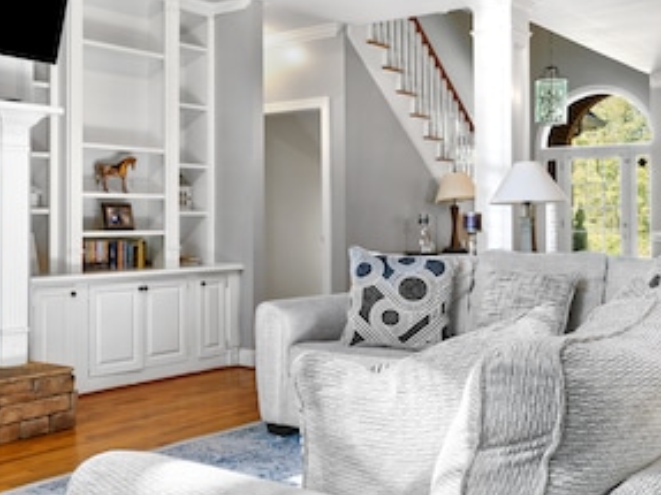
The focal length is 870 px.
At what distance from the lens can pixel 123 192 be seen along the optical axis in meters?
5.63

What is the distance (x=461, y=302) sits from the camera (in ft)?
13.5

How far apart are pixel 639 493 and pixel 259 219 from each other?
202 inches

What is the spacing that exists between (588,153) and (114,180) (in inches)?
252

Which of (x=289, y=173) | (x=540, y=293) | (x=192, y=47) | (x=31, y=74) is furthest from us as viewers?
(x=289, y=173)

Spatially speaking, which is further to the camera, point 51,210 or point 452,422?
point 51,210

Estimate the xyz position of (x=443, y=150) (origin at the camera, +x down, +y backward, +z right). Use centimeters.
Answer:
(-93, -838, 108)

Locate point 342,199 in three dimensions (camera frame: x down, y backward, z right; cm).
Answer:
(-40, -716, 9)

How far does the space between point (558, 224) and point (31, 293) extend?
6829 mm

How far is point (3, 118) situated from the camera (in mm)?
4317

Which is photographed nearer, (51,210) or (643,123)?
(51,210)

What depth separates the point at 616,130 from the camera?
10.1 metres

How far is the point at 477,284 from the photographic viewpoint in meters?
4.03

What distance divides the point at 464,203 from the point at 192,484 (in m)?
7.47

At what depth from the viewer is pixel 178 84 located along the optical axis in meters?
5.92

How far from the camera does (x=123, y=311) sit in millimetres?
5270

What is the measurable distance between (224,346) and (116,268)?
0.98 meters

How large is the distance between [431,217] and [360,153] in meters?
1.28

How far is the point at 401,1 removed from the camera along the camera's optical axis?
6212mm

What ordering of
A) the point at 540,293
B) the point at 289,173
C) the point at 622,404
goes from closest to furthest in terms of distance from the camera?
the point at 622,404 < the point at 540,293 < the point at 289,173

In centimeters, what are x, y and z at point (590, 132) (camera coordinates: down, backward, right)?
(-136, -1028, 306)

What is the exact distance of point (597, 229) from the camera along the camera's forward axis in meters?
10.1

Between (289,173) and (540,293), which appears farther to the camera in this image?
(289,173)
